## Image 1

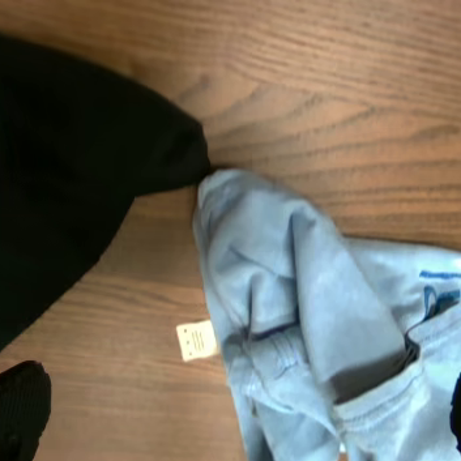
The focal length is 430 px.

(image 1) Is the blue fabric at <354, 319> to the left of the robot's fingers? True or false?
False.
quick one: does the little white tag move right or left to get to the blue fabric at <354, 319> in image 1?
Right.
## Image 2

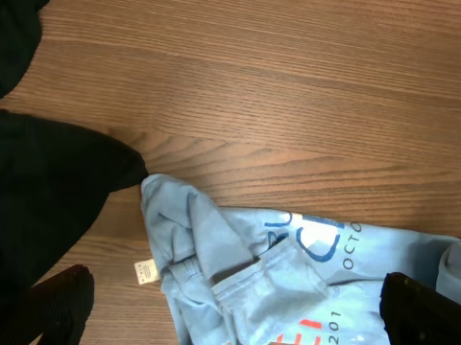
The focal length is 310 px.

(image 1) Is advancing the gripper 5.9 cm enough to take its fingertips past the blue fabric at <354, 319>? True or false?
False.
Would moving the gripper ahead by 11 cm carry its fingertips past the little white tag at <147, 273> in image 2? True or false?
False.
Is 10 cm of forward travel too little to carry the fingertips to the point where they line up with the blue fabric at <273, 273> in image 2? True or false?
True.
